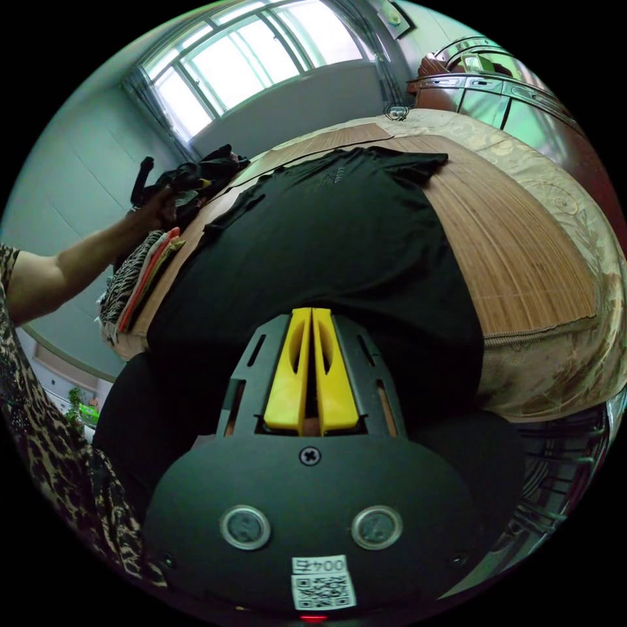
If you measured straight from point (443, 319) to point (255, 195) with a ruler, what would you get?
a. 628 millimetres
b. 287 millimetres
a
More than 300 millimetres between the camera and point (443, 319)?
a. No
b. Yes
a
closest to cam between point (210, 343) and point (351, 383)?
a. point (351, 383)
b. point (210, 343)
a
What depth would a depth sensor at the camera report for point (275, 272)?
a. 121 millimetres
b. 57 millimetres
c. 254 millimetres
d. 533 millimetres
c
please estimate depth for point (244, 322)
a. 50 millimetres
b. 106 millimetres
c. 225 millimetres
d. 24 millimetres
c
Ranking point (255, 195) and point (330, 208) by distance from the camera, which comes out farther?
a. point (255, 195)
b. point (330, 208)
a
